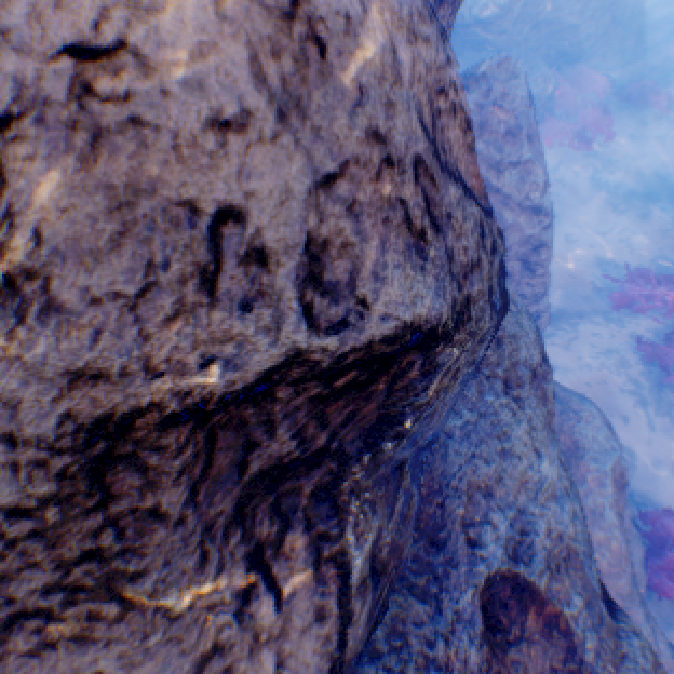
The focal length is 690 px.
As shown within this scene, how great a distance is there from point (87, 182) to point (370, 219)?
32.8 inches

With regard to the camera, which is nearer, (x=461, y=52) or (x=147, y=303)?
(x=147, y=303)

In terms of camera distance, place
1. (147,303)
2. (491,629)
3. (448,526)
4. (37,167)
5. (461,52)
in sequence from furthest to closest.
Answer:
1. (461,52)
2. (448,526)
3. (491,629)
4. (147,303)
5. (37,167)

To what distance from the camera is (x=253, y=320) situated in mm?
2102

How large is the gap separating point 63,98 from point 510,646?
2.95 m

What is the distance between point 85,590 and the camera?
232 centimetres

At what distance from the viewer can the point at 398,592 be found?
3232 millimetres

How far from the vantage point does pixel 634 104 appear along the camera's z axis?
58.6ft

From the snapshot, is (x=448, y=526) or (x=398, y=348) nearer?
(x=398, y=348)

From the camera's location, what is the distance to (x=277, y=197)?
2123 millimetres

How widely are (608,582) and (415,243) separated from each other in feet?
17.5

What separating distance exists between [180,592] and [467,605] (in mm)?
1465

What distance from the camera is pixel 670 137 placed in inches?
676

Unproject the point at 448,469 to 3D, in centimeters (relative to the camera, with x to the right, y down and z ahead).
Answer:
(63, 72, 373)

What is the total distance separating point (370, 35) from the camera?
2.30m

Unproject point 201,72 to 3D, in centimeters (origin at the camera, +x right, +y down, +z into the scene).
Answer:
(-35, -73, 199)

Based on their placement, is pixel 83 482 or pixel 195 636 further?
pixel 195 636

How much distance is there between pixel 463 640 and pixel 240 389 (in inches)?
71.0

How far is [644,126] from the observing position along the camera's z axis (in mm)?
17394

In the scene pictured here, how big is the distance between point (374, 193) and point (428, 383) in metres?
0.75

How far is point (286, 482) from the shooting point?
8.53ft

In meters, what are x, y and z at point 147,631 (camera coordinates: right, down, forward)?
(-0.60, 0.97, 2.42)

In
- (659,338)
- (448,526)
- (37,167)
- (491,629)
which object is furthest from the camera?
(659,338)
